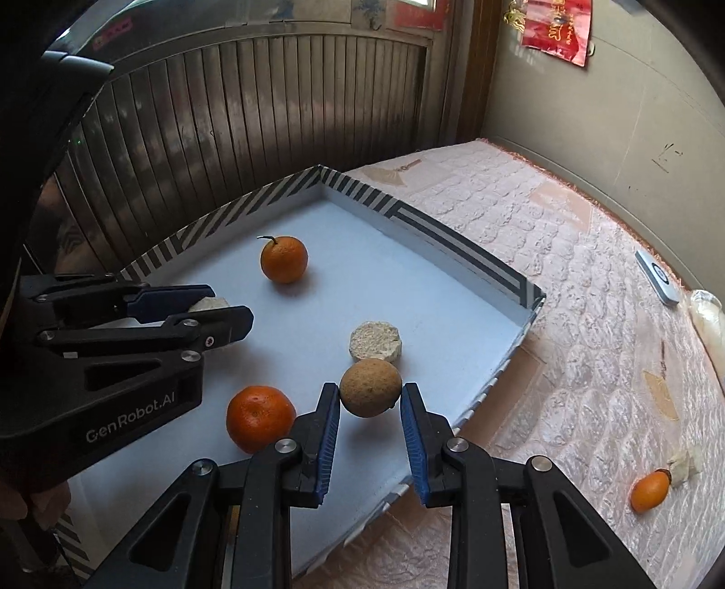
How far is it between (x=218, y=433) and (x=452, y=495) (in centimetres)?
12.2

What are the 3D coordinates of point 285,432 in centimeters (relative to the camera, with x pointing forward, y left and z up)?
(11.4, 3.5, -4.9)

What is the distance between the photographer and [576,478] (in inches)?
4.48

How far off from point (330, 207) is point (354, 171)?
10.0 cm

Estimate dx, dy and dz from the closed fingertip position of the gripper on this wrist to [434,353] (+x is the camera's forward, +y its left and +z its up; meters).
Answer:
(0.033, -0.040, 0.018)

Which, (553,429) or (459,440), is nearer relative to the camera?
(459,440)

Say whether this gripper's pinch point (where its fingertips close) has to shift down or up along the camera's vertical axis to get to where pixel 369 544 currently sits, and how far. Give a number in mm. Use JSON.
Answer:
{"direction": "down", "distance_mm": 68}

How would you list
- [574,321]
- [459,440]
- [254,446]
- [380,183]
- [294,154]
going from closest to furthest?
1. [459,440]
2. [254,446]
3. [574,321]
4. [380,183]
5. [294,154]

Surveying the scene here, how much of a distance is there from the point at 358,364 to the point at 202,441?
97mm

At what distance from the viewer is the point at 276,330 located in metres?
0.168

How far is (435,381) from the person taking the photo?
0.152 meters

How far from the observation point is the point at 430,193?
0.924ft

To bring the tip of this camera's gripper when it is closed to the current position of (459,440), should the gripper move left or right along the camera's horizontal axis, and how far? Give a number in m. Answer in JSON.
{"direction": "right", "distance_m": 0.029}

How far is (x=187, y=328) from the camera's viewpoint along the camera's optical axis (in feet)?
0.307

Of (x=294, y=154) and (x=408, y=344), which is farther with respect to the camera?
(x=294, y=154)

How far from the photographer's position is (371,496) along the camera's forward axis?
11.5cm

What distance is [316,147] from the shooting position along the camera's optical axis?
38.0 centimetres

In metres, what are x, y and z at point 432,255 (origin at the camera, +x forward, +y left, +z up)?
(0.202, -0.051, 0.050)

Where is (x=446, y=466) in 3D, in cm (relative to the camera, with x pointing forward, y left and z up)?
(7.2, -2.4, -4.2)

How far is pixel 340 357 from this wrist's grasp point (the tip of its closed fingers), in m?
0.037

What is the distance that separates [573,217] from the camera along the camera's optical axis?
293 millimetres

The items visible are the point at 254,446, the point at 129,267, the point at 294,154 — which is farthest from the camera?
the point at 294,154

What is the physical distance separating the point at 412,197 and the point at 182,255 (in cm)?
22.8

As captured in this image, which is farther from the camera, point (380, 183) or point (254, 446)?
point (380, 183)

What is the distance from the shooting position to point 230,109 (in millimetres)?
243

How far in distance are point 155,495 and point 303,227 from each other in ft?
0.755

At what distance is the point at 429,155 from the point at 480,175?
8.5 centimetres
